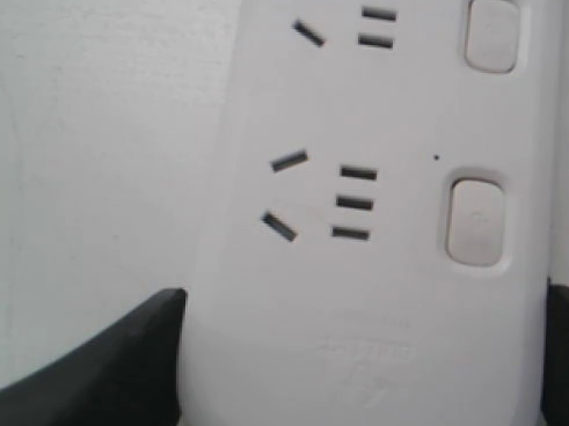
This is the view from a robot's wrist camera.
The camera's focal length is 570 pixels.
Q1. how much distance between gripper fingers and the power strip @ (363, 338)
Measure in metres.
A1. 0.017 m

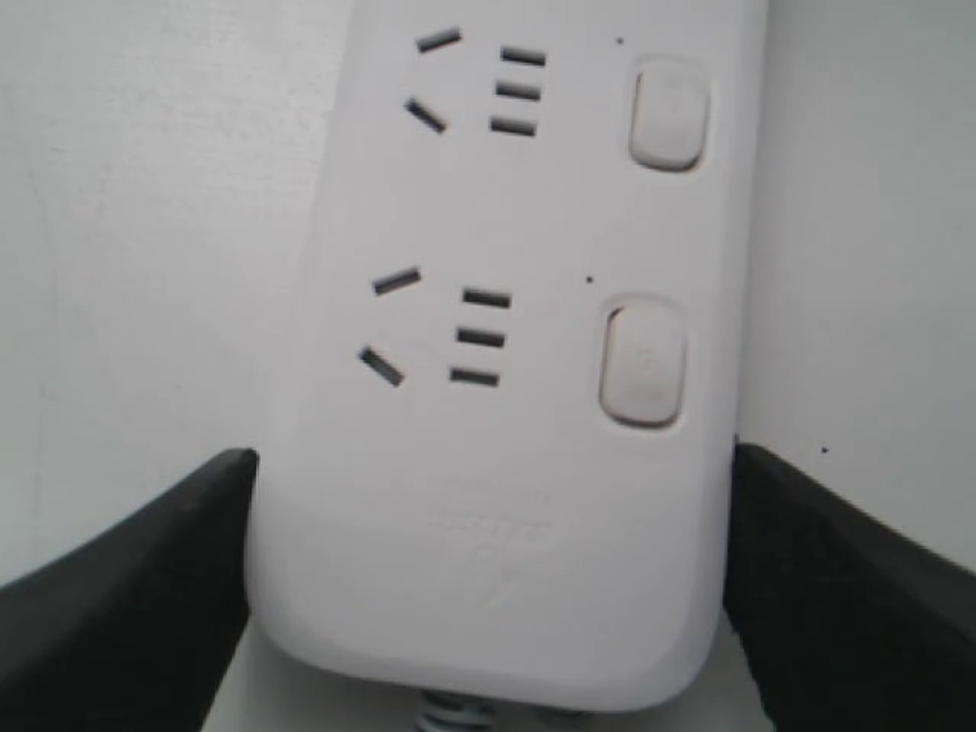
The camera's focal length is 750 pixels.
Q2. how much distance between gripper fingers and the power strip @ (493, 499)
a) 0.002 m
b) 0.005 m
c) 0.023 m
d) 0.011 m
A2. c

